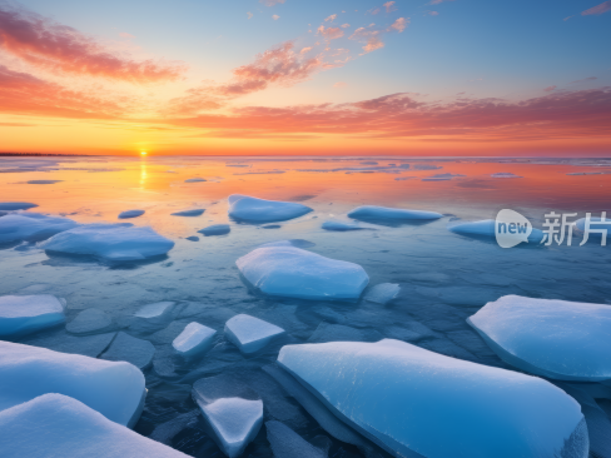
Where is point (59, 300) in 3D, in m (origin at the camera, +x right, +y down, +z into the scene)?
(-2.72, 0.79, 3.66)

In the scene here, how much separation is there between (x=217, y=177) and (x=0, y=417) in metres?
22.7

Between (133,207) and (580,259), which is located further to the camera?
(133,207)

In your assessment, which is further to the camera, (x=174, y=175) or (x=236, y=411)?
(x=174, y=175)

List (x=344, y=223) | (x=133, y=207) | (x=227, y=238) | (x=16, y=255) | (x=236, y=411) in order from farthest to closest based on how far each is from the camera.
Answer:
(x=133, y=207) → (x=344, y=223) → (x=227, y=238) → (x=16, y=255) → (x=236, y=411)

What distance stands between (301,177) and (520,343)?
21207 millimetres

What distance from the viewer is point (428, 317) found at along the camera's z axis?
12.9ft

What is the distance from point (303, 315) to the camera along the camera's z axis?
388cm

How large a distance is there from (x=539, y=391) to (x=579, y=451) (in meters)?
0.31

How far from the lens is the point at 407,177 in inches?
923

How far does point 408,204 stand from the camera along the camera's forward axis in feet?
39.4

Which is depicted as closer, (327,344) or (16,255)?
(327,344)

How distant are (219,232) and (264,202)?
2483 mm

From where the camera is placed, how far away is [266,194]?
14.2m

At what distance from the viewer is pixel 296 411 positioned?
2399 millimetres

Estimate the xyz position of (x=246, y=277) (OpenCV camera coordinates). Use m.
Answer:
(-0.82, 0.65, 4.70)

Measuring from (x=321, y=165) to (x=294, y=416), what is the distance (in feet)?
130

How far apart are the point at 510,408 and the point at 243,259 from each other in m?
3.76

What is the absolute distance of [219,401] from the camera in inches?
92.8

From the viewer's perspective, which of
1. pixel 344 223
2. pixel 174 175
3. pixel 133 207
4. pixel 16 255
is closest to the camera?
pixel 16 255

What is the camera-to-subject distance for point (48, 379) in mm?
1926

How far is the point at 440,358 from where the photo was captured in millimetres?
2578

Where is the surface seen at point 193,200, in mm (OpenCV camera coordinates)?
(-3989, -990, 12119)
